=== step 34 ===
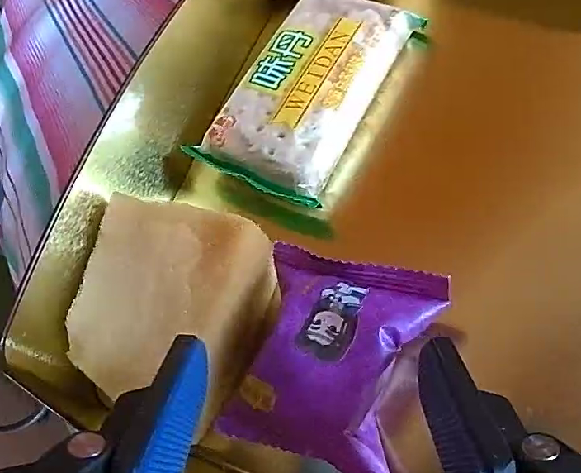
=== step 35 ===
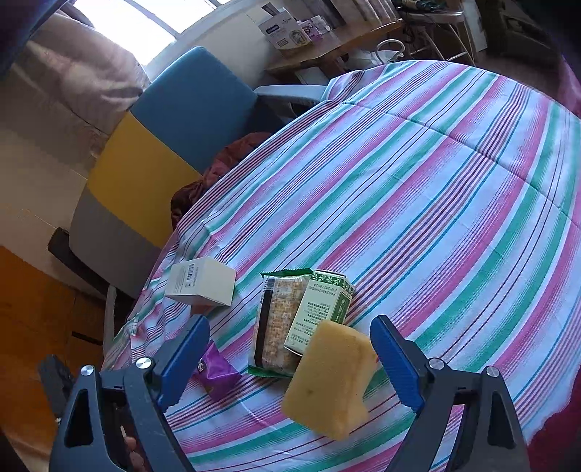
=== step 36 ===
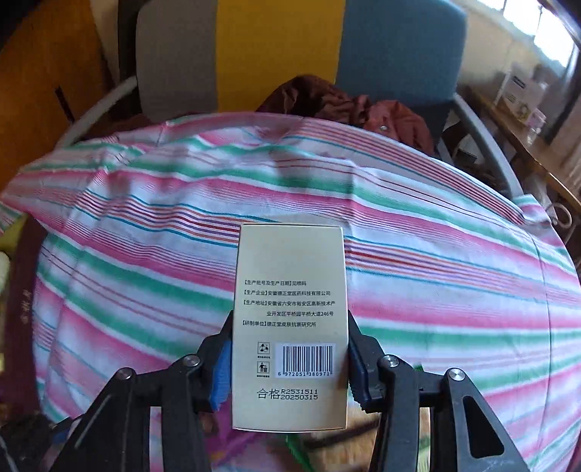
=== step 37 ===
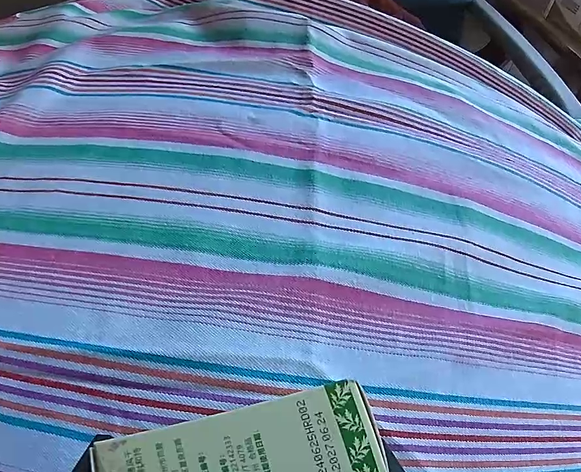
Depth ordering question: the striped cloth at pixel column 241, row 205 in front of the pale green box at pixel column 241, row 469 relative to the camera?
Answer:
no
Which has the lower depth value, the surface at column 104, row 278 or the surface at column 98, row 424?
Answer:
the surface at column 98, row 424
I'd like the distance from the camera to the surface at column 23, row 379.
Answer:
10.5 centimeters
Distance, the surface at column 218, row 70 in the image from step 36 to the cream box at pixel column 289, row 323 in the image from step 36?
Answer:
79.3 centimeters
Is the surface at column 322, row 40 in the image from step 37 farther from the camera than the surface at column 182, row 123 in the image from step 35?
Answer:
no
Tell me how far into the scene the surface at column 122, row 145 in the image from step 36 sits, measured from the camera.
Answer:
29.5 centimeters
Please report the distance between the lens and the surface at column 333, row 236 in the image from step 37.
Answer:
16.8 centimeters
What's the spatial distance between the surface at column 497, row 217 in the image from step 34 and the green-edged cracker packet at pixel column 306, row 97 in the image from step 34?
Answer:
8.1 centimeters
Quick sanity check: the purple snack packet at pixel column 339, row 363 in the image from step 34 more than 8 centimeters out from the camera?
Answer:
yes
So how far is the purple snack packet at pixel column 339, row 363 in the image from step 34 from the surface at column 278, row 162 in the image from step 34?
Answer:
8.1 centimeters
